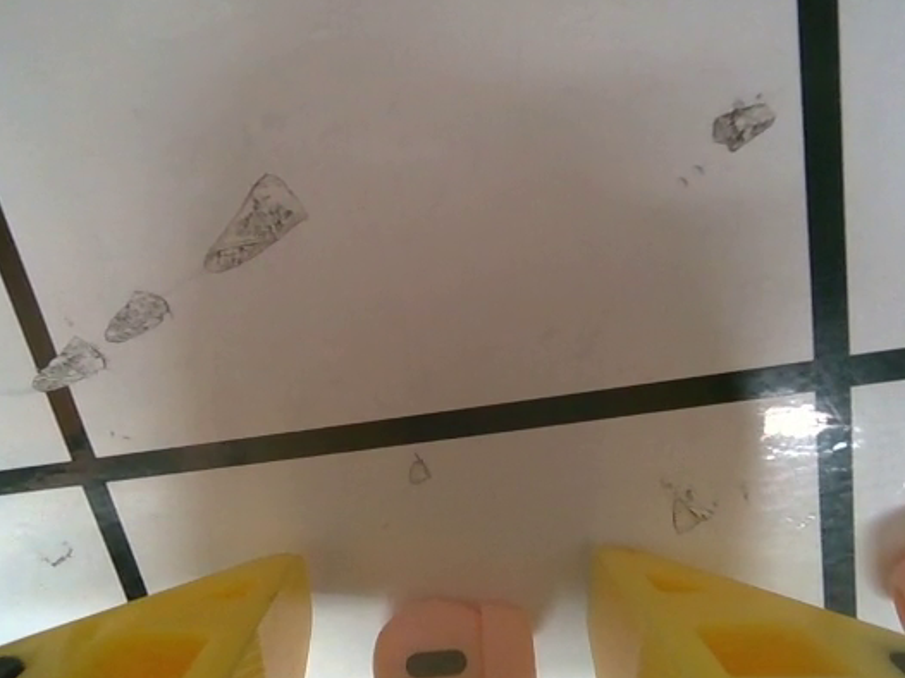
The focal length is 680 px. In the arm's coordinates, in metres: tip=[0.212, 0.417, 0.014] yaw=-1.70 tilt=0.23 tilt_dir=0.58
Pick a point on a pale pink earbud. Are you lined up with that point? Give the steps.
Pale pink earbud: pixel (451, 665)
Where the gripper would land: (448, 586)
Offset right in the image: about 0.002 m
Offset up in the image: about -0.006 m
Image right, in the arm's axes = (cos(yaw), sin(yaw)) = (cos(-1.70), sin(-1.70)) = (-0.129, -0.992)
Image up, in the arm's axes = (-sin(yaw), cos(yaw)) = (0.992, -0.129)
Move = offset right * image right + offset up * image up = 0.002 * (-0.129, -0.992) + (-0.006) * (0.992, -0.129) = (-0.006, -0.001) m
Goal = tip + move = (0.212, 0.417) + (-0.006, -0.001) = (0.206, 0.416) m
Length of the move = sqrt((-0.006)^2 + (-0.001)^2) = 0.006 m
Lined up (within 0.02 m)? 0.006 < 0.02, so yes
